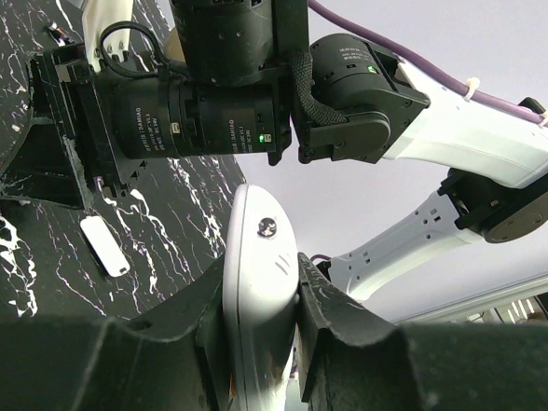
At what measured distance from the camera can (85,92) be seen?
0.211 metres

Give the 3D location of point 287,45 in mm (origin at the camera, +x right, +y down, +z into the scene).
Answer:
(7, -89, 203)

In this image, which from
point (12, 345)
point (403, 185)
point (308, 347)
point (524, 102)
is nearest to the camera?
point (12, 345)

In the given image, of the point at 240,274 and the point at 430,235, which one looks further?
the point at 430,235

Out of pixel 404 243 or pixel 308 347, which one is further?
pixel 404 243

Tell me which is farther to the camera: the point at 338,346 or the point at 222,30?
the point at 222,30

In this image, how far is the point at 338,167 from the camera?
2.691 ft

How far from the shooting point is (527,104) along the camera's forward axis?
351 mm

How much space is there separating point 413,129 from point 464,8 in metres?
0.621

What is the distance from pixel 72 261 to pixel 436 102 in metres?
0.308

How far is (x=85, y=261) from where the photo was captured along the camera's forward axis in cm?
31.2

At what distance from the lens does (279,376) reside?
100 millimetres

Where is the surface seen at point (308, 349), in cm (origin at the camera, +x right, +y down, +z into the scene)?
(0.8, 3.5, 8.8)

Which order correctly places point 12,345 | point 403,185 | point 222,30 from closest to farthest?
point 12,345 < point 222,30 < point 403,185

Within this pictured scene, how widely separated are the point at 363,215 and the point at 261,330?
0.772 meters

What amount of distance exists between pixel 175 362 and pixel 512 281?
0.928 m

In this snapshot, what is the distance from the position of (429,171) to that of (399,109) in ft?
1.985

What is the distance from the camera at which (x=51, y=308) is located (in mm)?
265

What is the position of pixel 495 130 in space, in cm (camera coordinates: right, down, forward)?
(17.2, -5.8, 28.3)

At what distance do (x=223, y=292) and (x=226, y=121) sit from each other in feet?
0.504

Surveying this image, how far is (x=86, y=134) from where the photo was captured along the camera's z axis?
0.231 metres

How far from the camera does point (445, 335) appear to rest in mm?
33

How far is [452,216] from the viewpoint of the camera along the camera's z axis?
0.404 meters
